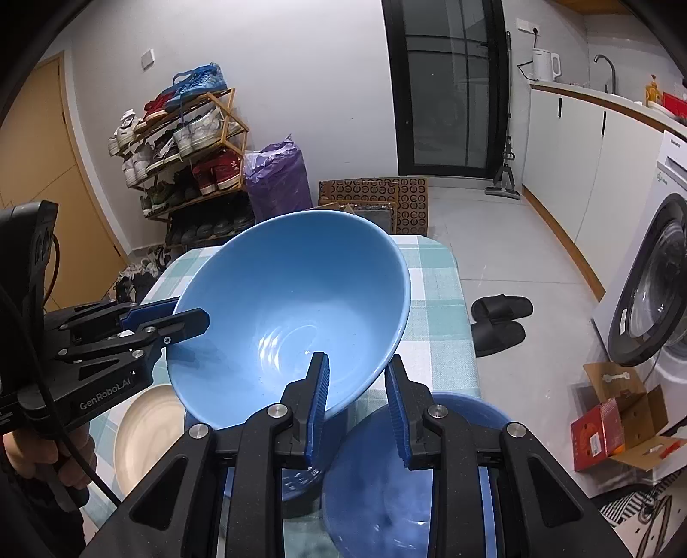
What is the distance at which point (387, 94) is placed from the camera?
82.7 centimetres

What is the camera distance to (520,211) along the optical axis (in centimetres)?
142.0

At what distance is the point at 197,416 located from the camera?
11.5cm

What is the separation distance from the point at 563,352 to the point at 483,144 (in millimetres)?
1455

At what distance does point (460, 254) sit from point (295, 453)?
4.059ft

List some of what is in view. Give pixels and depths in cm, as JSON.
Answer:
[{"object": "dark blue plate", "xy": [386, 484], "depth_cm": 20.6}]

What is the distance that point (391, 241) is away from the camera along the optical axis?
163 mm

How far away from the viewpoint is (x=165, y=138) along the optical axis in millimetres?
797

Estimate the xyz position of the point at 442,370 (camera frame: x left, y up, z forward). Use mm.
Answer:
(-108, -91, 308)

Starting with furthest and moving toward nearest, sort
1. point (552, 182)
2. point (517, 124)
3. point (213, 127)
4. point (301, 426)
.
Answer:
point (517, 124) → point (552, 182) → point (213, 127) → point (301, 426)

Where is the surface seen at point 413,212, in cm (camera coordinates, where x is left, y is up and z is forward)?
(-26.0, 38.3, 112.6)

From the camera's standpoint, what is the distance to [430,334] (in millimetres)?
349

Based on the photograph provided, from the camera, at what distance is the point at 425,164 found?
163.6 cm

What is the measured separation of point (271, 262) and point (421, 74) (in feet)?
5.64

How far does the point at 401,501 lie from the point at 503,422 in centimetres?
12.6

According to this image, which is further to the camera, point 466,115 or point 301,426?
point 466,115

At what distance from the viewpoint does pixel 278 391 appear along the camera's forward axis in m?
0.18

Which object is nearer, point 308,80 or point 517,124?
point 308,80
